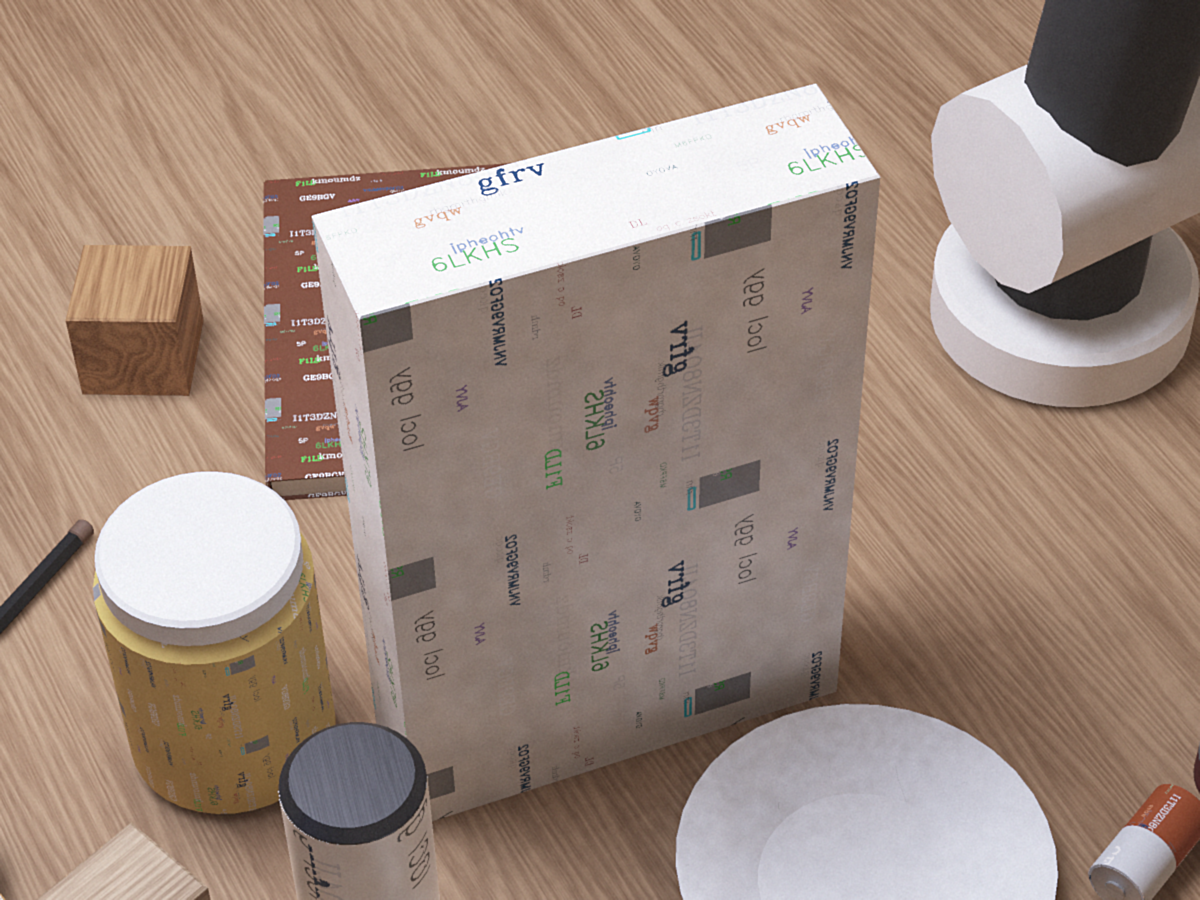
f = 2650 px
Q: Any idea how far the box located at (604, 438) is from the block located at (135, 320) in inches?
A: about 13.5 inches
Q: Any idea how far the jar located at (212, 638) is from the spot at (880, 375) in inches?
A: about 15.4 inches
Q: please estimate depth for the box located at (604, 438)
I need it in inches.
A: about 37.8 inches
